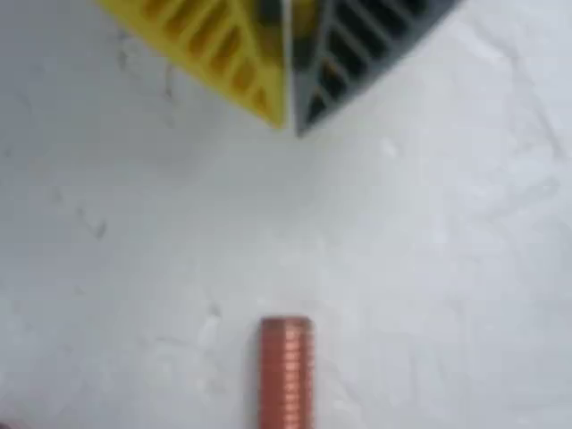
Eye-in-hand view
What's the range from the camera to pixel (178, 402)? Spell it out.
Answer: Six inches
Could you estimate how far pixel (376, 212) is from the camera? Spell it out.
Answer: Six inches
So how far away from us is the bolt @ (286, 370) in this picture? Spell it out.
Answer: Five inches
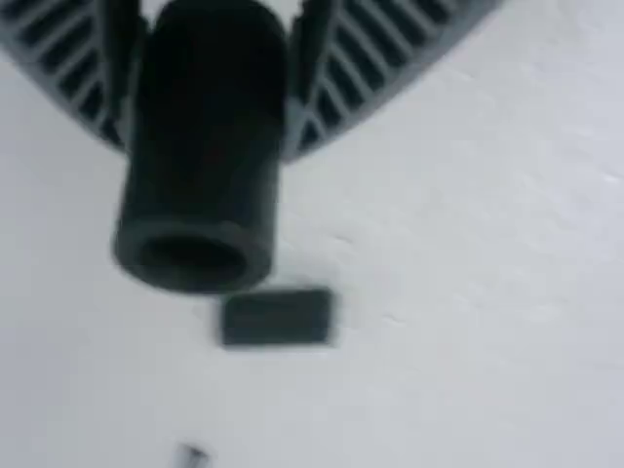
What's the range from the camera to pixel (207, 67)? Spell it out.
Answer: Three inches
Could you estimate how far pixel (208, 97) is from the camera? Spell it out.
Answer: Three inches
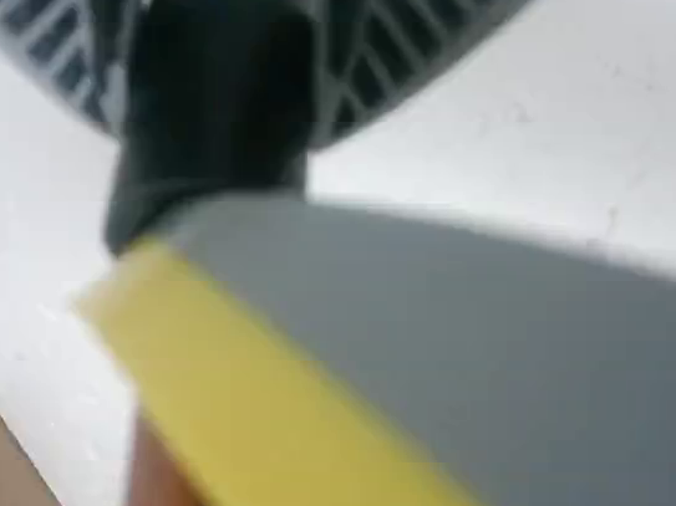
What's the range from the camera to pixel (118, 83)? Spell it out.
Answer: Four inches
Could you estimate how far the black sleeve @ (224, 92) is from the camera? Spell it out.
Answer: Four inches
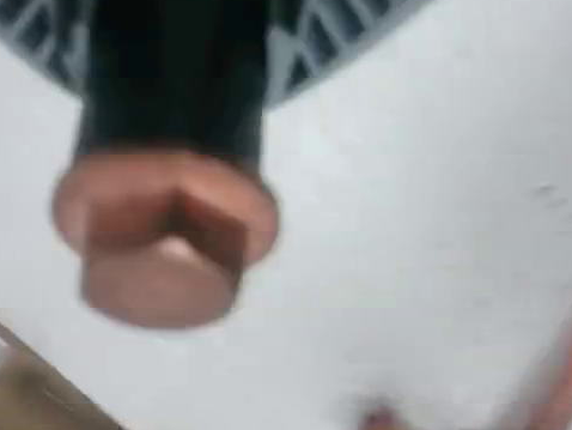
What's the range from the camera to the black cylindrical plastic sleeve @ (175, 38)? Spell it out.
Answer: Four inches
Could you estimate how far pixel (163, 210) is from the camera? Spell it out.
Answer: Four inches
